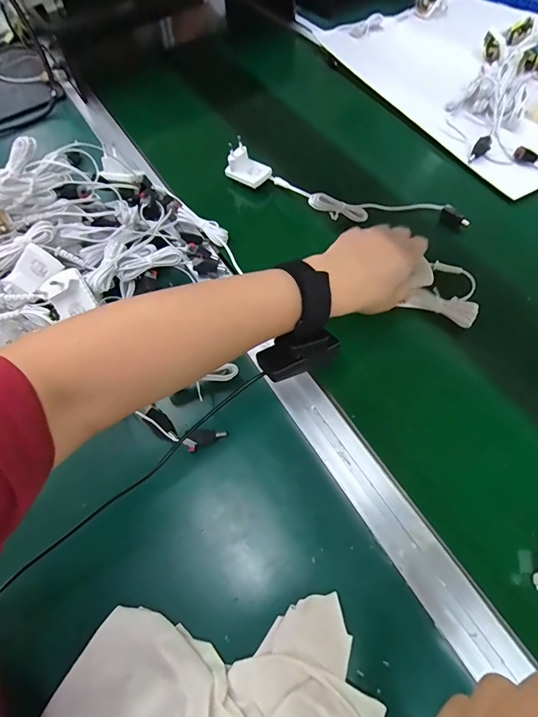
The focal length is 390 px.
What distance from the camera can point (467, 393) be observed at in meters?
0.48

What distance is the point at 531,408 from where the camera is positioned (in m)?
0.45

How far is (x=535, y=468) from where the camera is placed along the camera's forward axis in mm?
435

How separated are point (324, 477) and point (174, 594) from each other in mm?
154

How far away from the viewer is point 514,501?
1.429 ft

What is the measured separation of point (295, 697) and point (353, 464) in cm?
17.3

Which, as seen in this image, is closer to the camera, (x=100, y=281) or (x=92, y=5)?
(x=100, y=281)

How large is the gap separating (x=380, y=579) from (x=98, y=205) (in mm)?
512

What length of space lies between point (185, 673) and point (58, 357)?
23.5 cm

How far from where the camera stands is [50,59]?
0.73 meters

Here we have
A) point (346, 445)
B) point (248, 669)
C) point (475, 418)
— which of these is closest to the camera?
point (248, 669)

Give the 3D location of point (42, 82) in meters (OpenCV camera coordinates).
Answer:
(-0.429, -0.522, 0.734)

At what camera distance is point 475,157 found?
1.772 feet

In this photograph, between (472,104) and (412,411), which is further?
(472,104)

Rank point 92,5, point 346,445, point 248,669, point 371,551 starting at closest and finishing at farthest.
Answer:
1. point 248,669
2. point 371,551
3. point 346,445
4. point 92,5

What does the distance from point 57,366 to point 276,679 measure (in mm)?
264

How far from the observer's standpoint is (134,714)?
0.804ft

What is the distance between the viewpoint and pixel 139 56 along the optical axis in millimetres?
803

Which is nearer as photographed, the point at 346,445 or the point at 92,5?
the point at 346,445

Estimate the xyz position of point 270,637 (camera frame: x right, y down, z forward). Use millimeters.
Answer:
(1, 209, 291)

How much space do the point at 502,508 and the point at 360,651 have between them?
0.25 meters

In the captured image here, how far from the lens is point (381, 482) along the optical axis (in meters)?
0.35

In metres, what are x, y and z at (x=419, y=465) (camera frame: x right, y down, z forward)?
(0.189, 0.134, 0.489)
